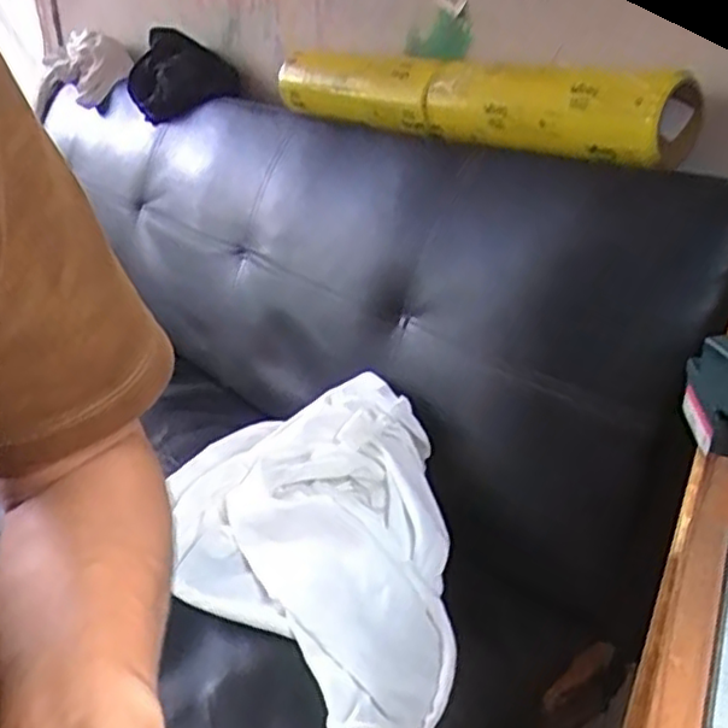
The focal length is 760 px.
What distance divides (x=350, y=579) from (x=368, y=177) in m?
0.551

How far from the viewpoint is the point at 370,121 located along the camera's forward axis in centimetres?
108.1

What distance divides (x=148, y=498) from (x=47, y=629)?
0.083m

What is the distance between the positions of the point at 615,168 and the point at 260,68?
861mm

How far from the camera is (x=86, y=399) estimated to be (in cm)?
32.7

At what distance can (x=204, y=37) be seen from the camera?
1537 millimetres

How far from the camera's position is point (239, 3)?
141.6 cm

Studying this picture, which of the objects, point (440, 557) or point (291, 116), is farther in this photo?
point (291, 116)

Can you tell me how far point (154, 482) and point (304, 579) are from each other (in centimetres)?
42.7

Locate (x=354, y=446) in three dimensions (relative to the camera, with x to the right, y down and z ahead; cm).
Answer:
(-1.1, 9.9, 92.1)

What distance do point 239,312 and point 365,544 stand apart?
1.952 ft

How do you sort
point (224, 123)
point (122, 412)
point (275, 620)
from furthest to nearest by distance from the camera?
point (224, 123)
point (275, 620)
point (122, 412)

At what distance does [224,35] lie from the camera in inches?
58.69

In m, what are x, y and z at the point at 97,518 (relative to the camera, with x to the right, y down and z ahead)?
(-0.119, 0.069, 0.341)

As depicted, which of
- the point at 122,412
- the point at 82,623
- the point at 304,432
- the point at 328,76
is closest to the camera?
the point at 82,623

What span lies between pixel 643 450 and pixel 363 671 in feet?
1.237

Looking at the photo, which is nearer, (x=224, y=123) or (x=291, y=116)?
(x=291, y=116)

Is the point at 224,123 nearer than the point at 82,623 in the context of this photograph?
No

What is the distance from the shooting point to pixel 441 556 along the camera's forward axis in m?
0.831

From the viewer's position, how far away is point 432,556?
831 millimetres

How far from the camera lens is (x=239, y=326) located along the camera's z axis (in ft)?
4.115

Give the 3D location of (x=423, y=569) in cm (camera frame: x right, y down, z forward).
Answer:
(6.2, 21.4, 79.5)

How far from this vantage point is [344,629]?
0.720 meters
